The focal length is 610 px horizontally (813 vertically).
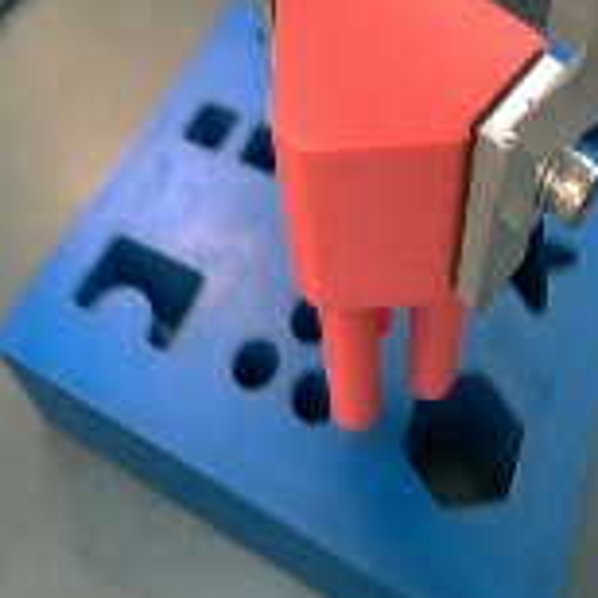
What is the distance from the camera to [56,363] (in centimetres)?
25.1

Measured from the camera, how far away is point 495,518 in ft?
0.65

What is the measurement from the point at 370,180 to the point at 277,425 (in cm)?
12.3

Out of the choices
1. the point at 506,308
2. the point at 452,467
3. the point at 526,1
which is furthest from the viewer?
the point at 526,1

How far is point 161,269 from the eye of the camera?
0.28 metres

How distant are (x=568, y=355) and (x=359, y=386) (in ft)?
0.32

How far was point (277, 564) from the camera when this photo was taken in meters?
0.25

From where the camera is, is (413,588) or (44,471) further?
(44,471)

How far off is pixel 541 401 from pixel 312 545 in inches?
3.61

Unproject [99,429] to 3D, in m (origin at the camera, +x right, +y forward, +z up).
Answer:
(-0.081, 0.257, -0.040)

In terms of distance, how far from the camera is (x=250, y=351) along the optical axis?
24.7 centimetres

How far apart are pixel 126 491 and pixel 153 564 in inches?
1.20

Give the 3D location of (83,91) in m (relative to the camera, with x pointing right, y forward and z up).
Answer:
(-0.141, 0.414, 0.103)

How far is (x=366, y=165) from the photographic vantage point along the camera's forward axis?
0.372 feet

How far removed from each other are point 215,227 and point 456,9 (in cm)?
16.5

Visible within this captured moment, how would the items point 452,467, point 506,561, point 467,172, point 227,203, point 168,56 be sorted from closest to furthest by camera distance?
point 467,172 < point 506,561 < point 452,467 < point 227,203 < point 168,56

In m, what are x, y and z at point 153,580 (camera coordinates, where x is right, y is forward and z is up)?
(-0.060, 0.257, -0.088)

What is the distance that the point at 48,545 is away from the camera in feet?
0.89

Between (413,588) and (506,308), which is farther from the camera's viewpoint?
(506,308)

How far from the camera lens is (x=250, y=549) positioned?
255 millimetres

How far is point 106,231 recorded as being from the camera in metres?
0.28

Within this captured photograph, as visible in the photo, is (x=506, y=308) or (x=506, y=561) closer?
(x=506, y=561)

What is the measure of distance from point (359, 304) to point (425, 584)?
0.09m
